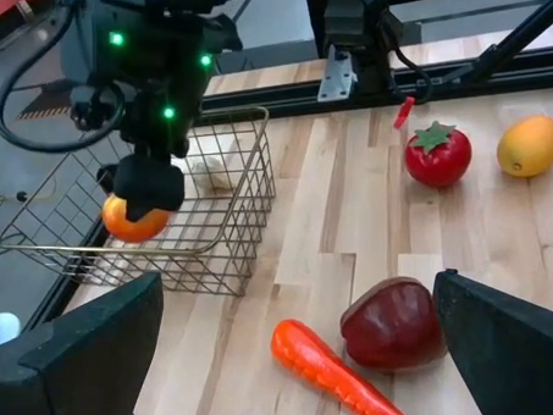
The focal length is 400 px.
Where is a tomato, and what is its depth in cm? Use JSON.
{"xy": [438, 158], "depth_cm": 42.9}
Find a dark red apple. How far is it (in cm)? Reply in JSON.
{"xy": [393, 325], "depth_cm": 30.3}
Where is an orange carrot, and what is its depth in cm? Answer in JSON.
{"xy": [341, 370], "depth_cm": 32.8}
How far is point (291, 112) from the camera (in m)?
0.65
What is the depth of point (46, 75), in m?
3.91
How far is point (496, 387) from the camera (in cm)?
8.2
